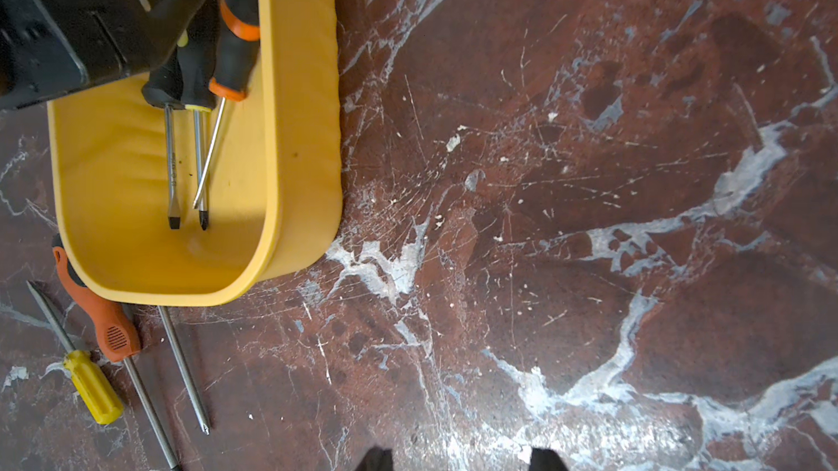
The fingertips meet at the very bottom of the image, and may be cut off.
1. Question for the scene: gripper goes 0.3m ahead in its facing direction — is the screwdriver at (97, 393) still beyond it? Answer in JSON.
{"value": false}
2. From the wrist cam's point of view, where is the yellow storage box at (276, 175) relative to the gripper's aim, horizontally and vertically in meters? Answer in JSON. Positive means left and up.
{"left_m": 0.078, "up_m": 0.043}
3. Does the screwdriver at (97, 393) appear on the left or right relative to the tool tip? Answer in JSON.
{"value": "left"}
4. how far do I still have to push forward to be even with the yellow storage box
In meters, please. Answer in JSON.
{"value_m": 0.093}
